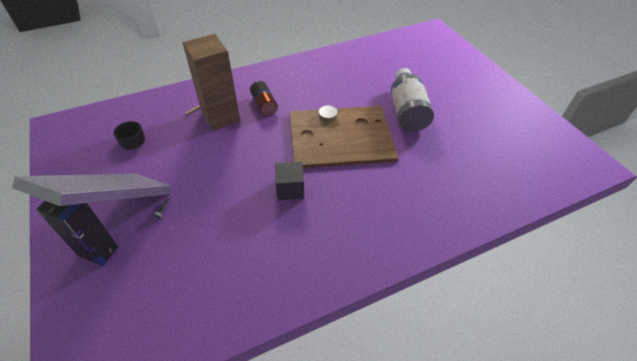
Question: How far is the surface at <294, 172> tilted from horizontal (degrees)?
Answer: 0 deg

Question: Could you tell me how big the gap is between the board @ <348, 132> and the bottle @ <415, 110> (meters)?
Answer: 0.018m

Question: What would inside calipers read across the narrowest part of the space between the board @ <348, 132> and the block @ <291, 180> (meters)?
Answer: 0.020m

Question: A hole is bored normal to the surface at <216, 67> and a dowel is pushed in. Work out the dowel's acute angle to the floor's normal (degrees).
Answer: 90 deg

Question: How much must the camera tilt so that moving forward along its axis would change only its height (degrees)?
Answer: 40 deg

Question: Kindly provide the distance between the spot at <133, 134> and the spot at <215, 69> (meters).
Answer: 0.191m

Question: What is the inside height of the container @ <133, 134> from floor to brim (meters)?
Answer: 0.021m

